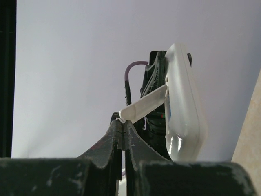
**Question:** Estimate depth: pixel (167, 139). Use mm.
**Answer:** About 136mm.

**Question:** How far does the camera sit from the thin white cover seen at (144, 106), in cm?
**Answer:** I'd estimate 16.5cm.

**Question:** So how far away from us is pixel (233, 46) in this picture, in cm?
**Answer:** Its depth is about 61.0cm.

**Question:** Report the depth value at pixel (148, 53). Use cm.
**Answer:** 65.6cm.

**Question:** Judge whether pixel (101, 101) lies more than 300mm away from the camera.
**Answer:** yes

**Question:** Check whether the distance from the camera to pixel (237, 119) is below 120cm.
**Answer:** yes

